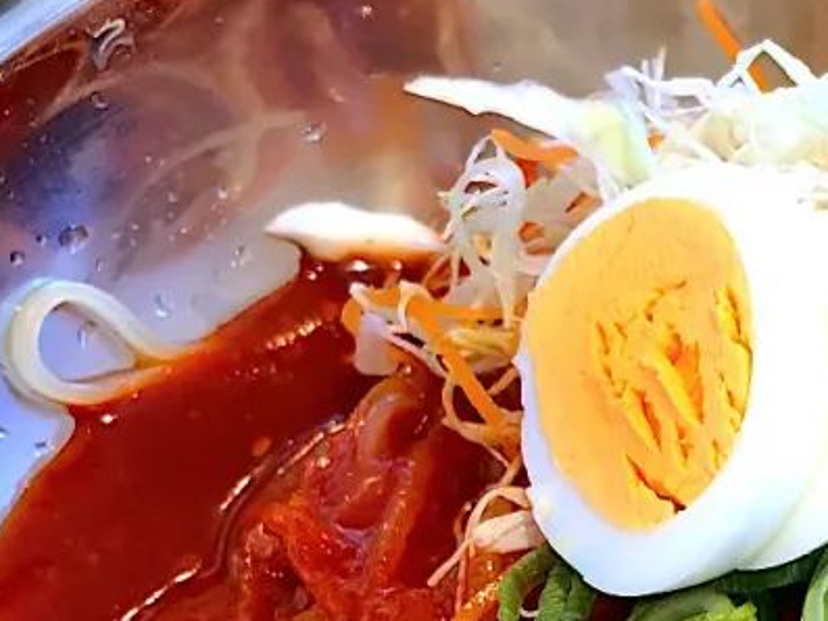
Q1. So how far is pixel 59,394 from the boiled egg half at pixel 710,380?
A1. roughly 0.100 m

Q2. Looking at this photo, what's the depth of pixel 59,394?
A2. roughly 0.357 m

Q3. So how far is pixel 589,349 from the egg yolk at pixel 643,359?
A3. roughly 0.008 m

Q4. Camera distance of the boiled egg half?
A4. roughly 0.307 m

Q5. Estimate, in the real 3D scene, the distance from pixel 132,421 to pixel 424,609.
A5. roughly 0.056 m

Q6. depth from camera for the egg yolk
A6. roughly 0.314 m

